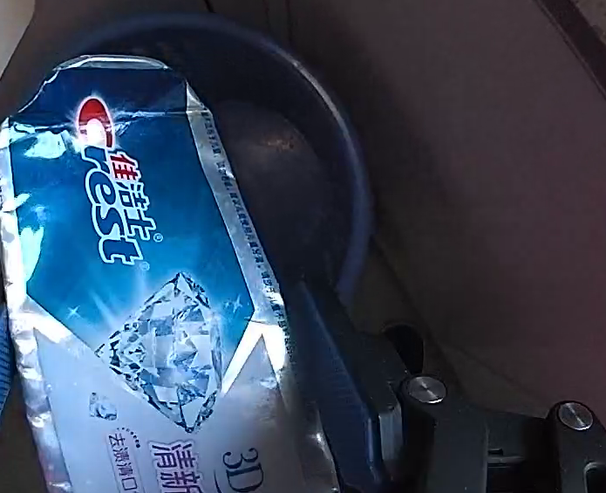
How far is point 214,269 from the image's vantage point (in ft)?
0.362

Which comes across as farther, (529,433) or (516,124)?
(516,124)

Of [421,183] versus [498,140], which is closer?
[498,140]

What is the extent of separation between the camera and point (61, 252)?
0.331 feet

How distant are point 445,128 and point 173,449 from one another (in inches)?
8.99

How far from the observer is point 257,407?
0.336ft

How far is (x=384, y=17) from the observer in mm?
253

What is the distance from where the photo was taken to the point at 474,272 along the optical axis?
0.380m

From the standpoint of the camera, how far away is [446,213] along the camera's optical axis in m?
0.366

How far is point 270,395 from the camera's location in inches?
4.10

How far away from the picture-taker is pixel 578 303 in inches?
9.33

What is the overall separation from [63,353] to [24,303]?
13mm

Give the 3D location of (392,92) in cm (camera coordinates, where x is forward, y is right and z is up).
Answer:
(31.9, 5.8, 9.2)

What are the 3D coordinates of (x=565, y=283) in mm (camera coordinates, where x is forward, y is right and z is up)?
(241, 130, -23)

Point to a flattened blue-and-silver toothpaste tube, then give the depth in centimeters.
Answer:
(162, 332), 10.2 centimeters

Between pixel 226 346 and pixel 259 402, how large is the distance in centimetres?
1.3

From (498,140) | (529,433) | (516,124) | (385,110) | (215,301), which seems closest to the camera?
(529,433)

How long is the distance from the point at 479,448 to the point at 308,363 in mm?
45
